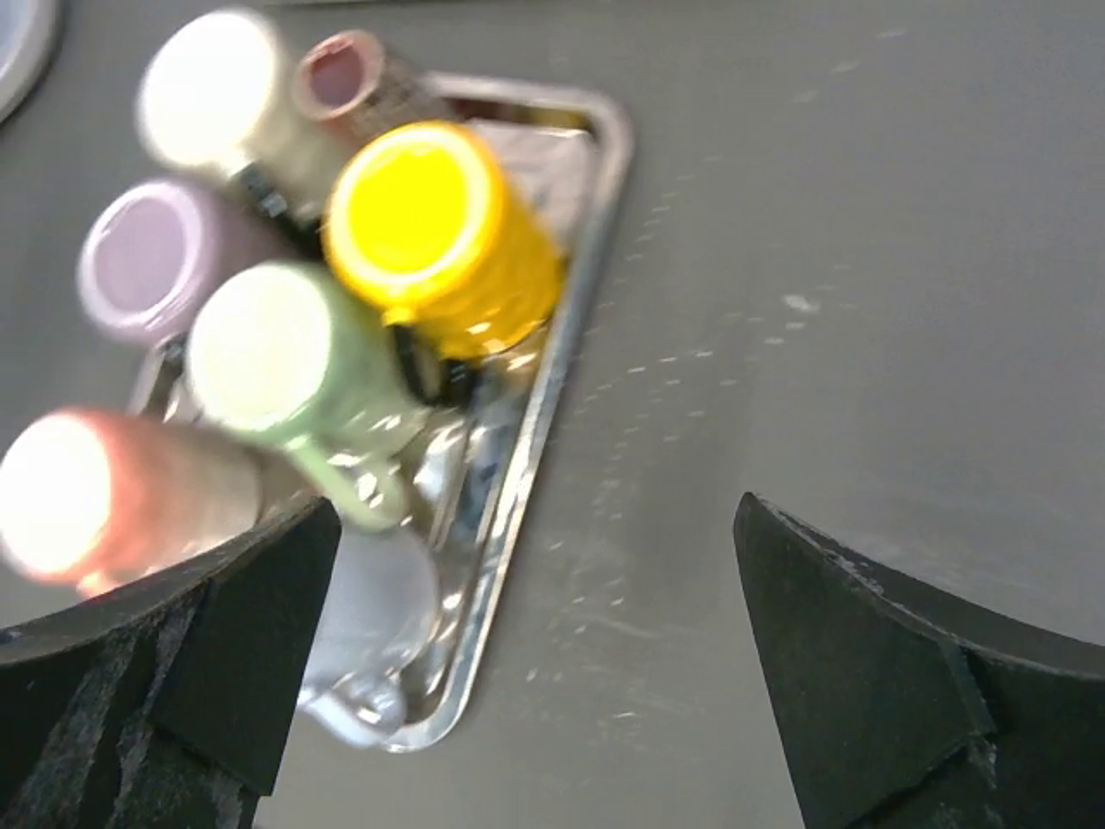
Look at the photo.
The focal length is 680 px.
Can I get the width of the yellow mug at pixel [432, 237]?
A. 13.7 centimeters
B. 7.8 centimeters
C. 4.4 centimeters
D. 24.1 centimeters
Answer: B.
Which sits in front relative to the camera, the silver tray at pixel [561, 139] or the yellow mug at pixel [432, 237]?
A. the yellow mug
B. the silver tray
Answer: A.
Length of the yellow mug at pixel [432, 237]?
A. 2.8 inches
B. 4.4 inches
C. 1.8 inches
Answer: B.
